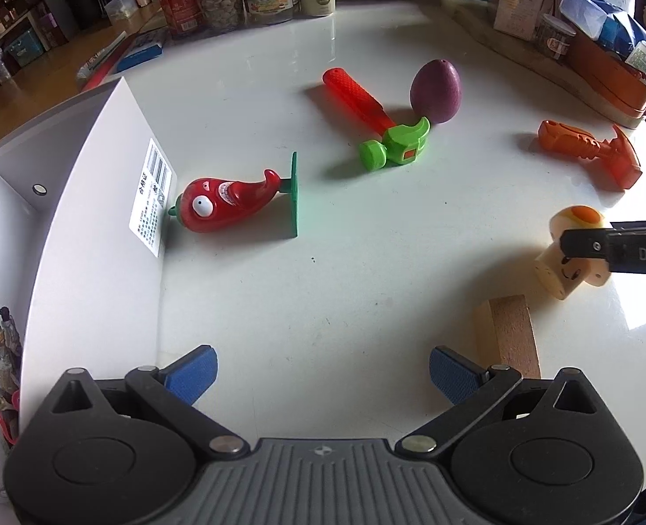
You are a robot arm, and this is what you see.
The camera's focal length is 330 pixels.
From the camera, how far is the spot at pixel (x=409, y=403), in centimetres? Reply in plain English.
In this image, the depth of the spot at pixel (x=409, y=403) is roughly 18.6 centimetres.
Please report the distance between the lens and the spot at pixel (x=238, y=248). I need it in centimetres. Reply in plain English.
The spot at pixel (x=238, y=248) sits 23.9 centimetres from the camera.
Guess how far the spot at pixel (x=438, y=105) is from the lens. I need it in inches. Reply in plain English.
From the lens, the spot at pixel (x=438, y=105) is about 10.1 inches away.
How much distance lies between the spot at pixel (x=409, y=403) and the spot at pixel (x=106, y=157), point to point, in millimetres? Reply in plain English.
The segment joining the spot at pixel (x=409, y=403) and the spot at pixel (x=106, y=157) has a length of 238 millimetres.
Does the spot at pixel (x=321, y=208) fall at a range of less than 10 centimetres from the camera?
Nope.
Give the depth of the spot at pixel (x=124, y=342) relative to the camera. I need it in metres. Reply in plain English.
Along the camera's viewing axis, the spot at pixel (x=124, y=342) is 0.164 metres out.
